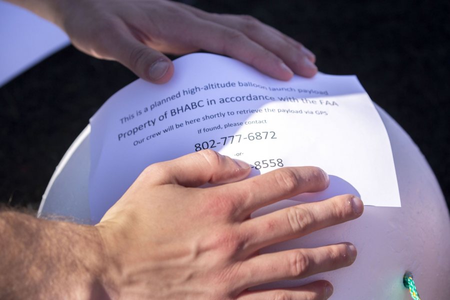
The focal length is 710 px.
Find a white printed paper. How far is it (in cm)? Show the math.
Position in the image: (244, 128)
Edge pixels: (91, 123), (386, 133)
Span in the image = sqrt((386 - 91)**2 + (133 - 123)**2) = 295 px
Real span ~ 20.0 cm
Distance = focal length * real span / span in the image = 710 * 20.0 / 295 = 48.1 cm
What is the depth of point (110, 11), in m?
0.589
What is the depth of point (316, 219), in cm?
42.2
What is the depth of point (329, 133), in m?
0.477
